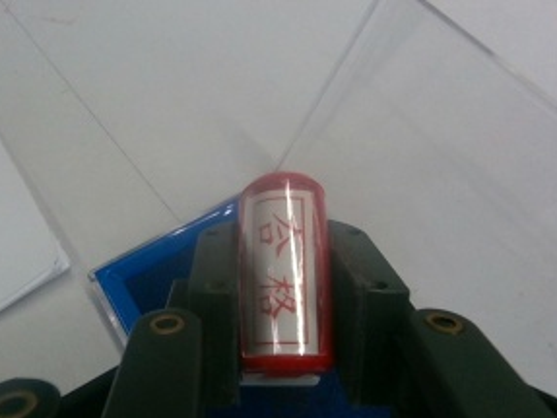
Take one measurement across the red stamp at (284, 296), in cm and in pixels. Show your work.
Real span: about 4.4 cm
Endpoints: (281, 172), (287, 376)
Apparent span = sqrt((287 - 281)^2 + (376 - 172)^2) = 204 px
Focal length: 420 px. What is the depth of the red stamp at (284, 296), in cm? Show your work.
Depth = focal length * real span / apparent span = 420 * 4.4 / 204 = 9.1 cm
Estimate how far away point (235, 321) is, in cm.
7.6
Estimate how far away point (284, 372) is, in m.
0.085
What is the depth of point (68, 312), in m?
0.165
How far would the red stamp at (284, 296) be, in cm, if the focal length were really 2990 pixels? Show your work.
Depth = focal length * real span / apparent span = 2990 * 4.4 / 204 = 64.5 cm
